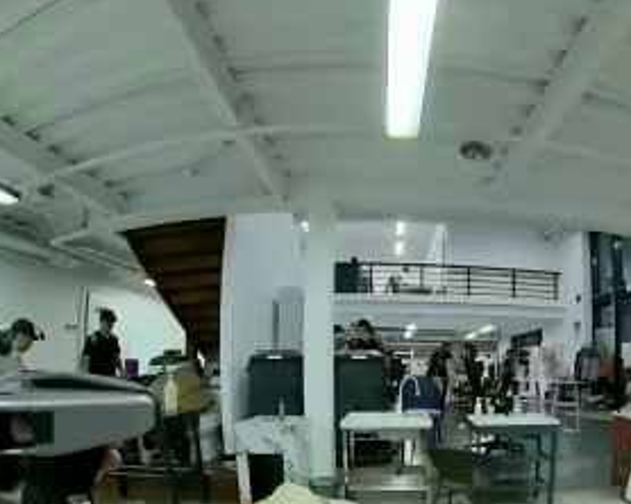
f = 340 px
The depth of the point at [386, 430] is 225 centimetres.
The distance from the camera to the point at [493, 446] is 254 centimetres.
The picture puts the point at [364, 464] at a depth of 271 centimetres.
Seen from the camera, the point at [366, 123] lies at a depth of 259 centimetres.
